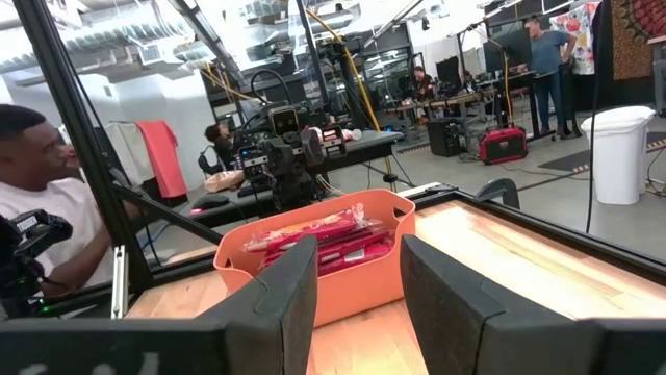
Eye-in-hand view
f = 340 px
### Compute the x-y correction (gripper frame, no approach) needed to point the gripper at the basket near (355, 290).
Right 21 millimeters, then down 214 millimeters.

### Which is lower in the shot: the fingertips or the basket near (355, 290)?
The basket near (355, 290).

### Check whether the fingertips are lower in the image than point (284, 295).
No.

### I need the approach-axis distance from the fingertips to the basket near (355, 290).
Approximately 260 millimeters.

